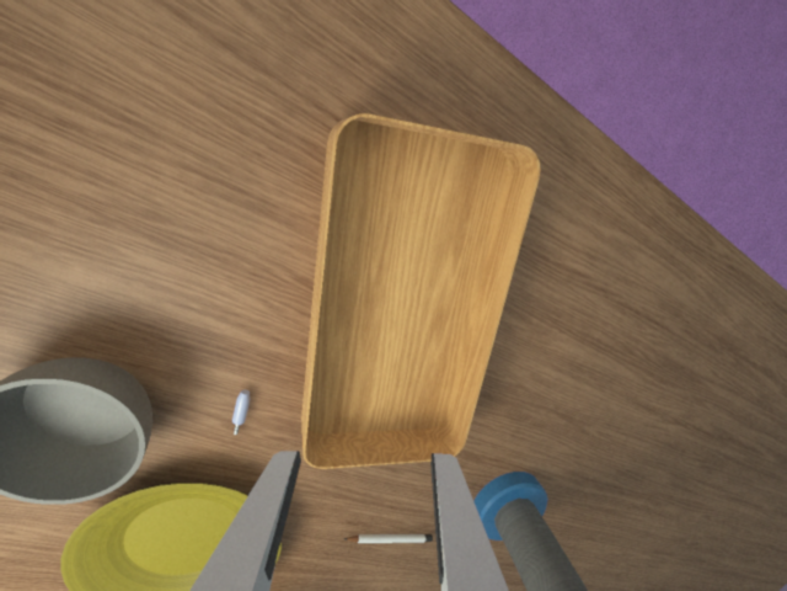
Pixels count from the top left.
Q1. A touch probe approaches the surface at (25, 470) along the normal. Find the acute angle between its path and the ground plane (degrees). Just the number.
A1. 8

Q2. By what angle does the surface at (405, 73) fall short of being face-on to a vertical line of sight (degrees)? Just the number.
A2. 0

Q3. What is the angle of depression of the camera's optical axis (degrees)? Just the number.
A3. 64

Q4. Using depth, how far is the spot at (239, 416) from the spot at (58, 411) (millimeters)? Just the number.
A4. 127

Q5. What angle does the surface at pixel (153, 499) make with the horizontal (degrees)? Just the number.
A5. 28

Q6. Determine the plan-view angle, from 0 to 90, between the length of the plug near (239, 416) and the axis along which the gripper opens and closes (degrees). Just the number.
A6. 72

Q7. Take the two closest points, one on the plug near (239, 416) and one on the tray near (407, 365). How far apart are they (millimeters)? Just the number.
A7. 44

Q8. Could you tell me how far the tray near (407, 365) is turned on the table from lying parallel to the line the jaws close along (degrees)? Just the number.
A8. 81

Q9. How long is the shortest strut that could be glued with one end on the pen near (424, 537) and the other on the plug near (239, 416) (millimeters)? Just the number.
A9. 183

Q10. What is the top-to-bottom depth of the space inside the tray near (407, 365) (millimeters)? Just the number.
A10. 40

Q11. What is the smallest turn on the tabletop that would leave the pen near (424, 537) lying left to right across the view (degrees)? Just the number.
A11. 19

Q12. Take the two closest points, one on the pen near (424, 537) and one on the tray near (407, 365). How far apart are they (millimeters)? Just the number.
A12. 138

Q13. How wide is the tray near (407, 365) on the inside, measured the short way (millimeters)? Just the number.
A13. 141

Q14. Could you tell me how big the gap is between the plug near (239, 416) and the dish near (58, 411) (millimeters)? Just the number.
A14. 57

